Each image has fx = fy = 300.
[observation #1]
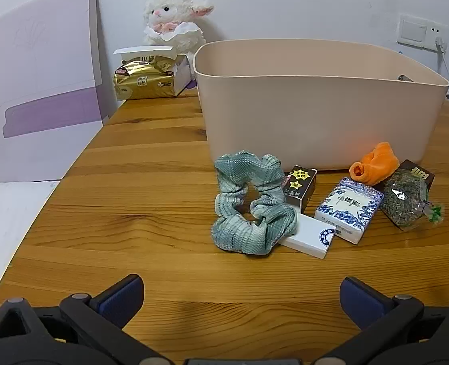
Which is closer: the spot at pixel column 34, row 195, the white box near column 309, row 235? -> white box near column 309, row 235
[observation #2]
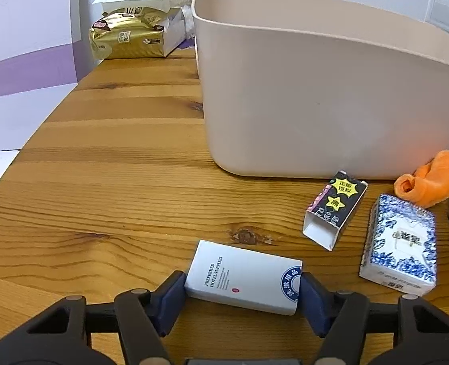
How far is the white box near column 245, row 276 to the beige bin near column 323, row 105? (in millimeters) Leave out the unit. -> 110
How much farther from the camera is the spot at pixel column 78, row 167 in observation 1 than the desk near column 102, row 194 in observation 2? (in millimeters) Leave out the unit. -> 163
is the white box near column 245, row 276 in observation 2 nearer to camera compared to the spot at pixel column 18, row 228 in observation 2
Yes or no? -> yes
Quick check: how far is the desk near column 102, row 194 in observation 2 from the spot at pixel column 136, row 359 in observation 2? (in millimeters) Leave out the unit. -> 180
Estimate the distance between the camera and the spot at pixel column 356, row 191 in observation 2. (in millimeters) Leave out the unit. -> 197
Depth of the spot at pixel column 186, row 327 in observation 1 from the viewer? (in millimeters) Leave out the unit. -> 196
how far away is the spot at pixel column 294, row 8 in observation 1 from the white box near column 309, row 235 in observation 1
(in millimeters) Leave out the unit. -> 624
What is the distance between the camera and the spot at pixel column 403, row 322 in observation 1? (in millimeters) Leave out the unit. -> 71
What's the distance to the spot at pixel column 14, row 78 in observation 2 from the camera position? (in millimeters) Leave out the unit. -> 554
